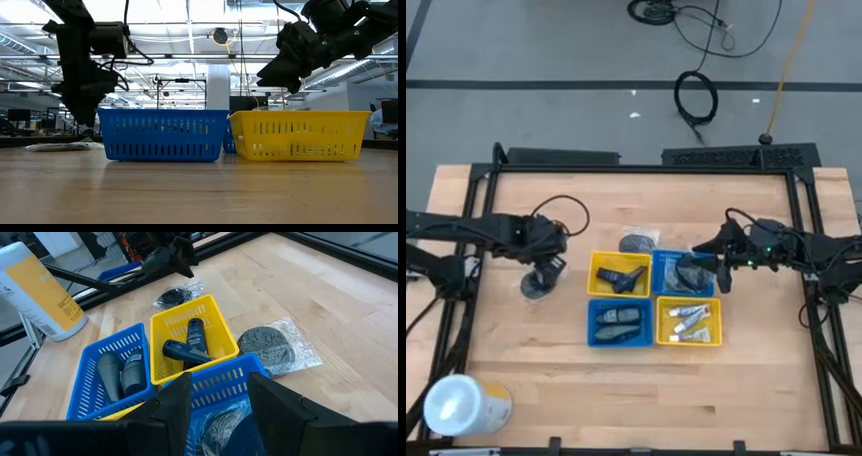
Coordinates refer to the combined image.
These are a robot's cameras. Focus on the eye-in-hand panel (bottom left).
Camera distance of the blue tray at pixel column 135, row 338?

35.3 centimetres

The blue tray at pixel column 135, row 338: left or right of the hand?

left

